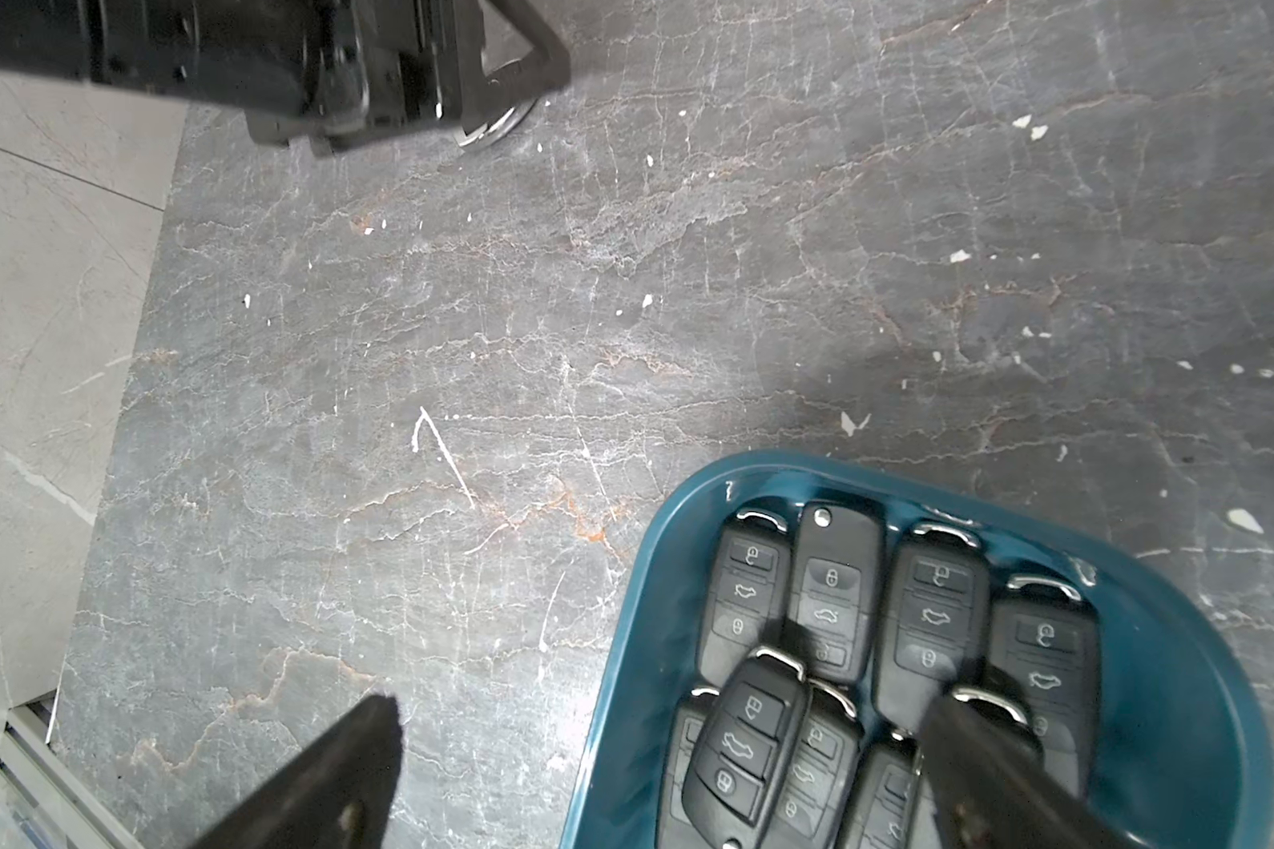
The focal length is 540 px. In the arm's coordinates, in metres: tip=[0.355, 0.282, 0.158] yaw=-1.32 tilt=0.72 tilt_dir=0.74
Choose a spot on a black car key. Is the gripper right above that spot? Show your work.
Black car key: at (747, 584)
Spot straight below the gripper: (796, 604)
Gap right in the picture ≈ -0.019 m
Gap up in the picture ≈ 0.006 m
Picture right, in the arm's axes = (cos(yaw), sin(yaw)) = (cos(-1.32), sin(-1.32)) = (0.248, -0.969)
Picture up, in the arm's axes = (-sin(yaw), cos(yaw)) = (0.969, 0.248)
Move = gap right * picture right + gap up * picture up = -0.019 * (0.248, -0.969) + 0.006 * (0.969, 0.248) = (0.001, 0.020) m
New position = tip + move = (0.355, 0.282) + (0.001, 0.020) = (0.356, 0.302) m
Distance to move = sqrt(0.001^2 + 0.020^2) = 0.02002 m
Lined up (within 0.02 m)? 0.02002 >= 0.02, so no
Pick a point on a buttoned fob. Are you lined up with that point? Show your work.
Buttoned fob: at (806, 814)
Spot straight below the gripper: (796, 604)
Gap right in the picture ≈ 0.000 m
Gap up in the picture ≈ -0.071 m
Picture right, in the arm's axes = (cos(yaw), sin(yaw)) = (cos(-1.32), sin(-1.32)) = (0.248, -0.969)
Picture up, in the arm's axes = (-sin(yaw), cos(yaw)) = (0.969, 0.248)
Move = gap right * picture right + gap up * picture up = 0.000 * (0.248, -0.969) + (-0.071) * (0.969, 0.248) = (-0.069, -0.018) m
New position = tip + move = (0.355, 0.282) + (-0.069, -0.018) = (0.286, 0.264) m
Distance to move = sqrt((-0.069)^2 + (-0.018)^2) = 0.071 m
Lined up (within 0.02 m)? 0.071 >= 0.02, so no
